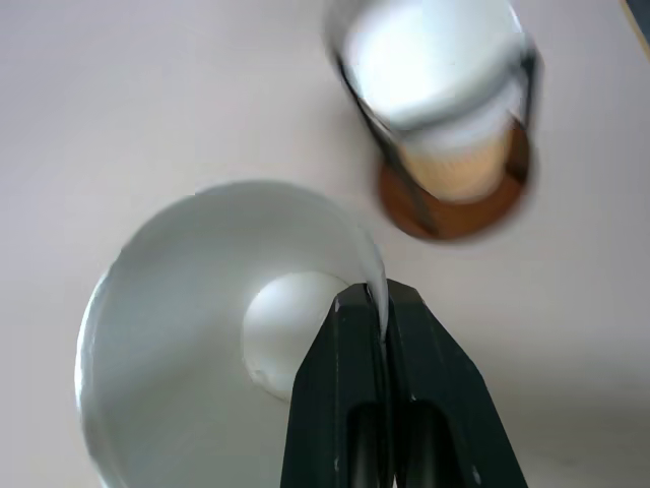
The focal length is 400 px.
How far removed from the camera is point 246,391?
0.133 m

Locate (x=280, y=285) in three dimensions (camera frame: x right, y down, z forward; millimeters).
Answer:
(-16, 14, 143)

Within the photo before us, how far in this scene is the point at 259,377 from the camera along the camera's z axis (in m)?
0.141

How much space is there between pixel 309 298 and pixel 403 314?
7.1 centimetres

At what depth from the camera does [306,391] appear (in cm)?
6.3

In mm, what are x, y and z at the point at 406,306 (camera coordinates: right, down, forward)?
(15, 11, 75)

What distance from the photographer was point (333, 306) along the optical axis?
0.254ft

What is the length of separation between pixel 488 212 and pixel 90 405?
227mm

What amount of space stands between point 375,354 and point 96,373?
6.3 cm

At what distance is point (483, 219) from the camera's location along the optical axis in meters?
0.246

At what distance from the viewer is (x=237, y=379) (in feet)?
0.443

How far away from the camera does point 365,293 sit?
0.263 feet

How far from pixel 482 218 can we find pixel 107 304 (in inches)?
8.49

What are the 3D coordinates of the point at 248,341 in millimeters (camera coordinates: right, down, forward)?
(-28, 34, 144)

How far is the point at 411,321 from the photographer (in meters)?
0.071

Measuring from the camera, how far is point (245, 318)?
0.145 meters
